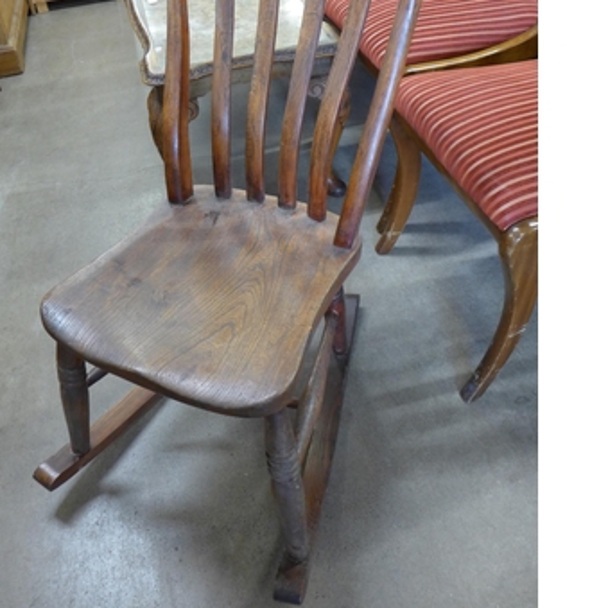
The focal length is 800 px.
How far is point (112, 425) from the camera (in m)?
1.45
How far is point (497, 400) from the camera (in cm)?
147.2
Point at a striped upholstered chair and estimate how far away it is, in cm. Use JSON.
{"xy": [479, 174], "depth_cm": 127.3}
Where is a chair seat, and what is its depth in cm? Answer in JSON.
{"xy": [207, 302], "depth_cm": 113.9}
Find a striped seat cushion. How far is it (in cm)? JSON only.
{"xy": [443, 13], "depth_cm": 164.7}
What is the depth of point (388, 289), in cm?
171.2
